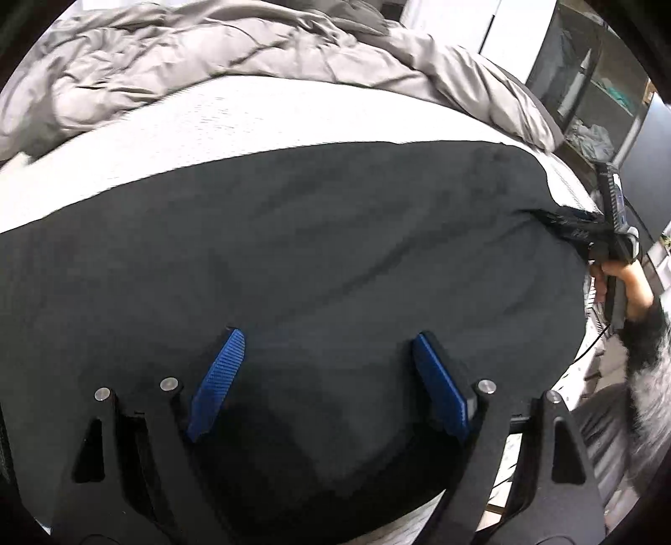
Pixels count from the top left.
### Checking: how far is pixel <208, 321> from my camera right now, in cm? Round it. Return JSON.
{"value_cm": 13}

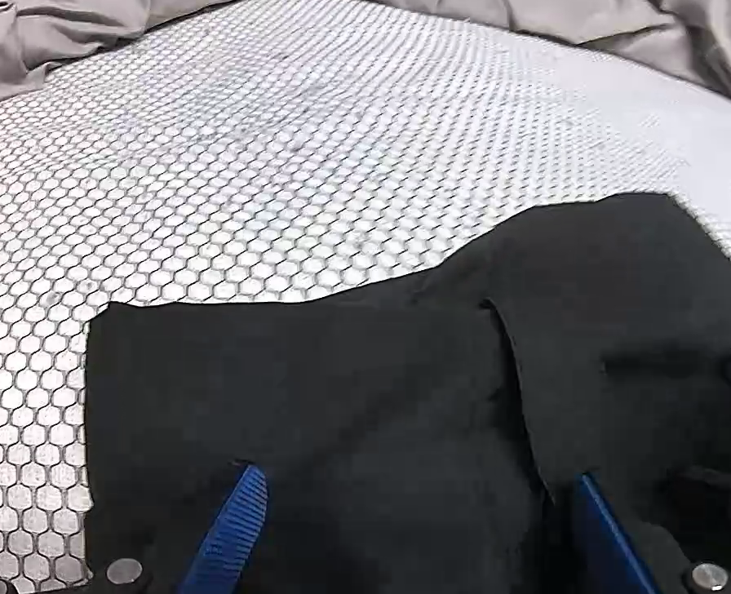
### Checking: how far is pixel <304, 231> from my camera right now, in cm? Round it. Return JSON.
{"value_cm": 23}

